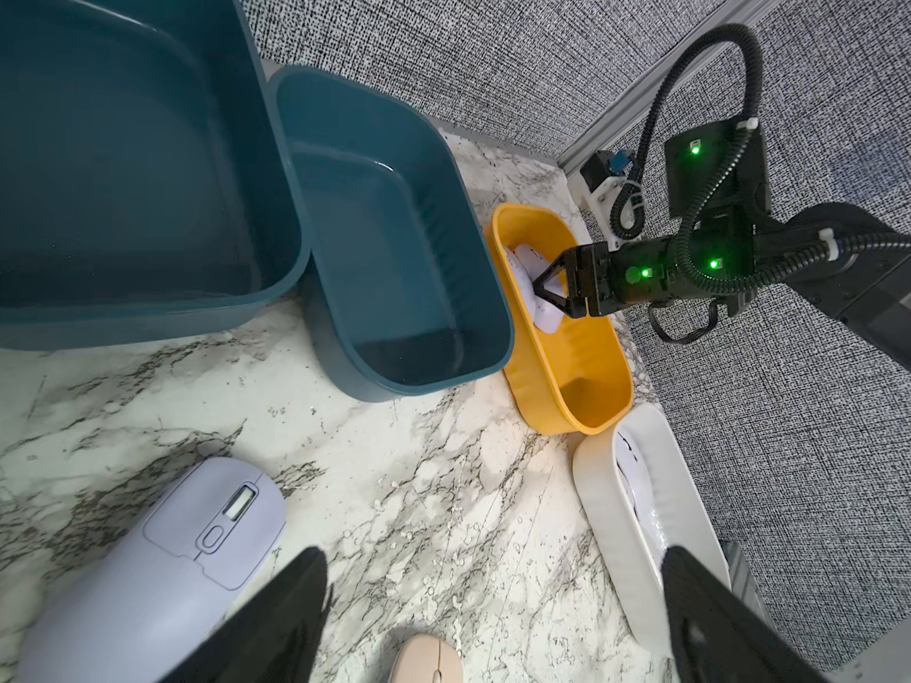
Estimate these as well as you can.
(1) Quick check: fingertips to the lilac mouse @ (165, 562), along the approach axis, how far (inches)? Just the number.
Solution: 1.8
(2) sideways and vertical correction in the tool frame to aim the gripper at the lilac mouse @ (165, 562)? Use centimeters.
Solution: 14.0 left, 6.5 down
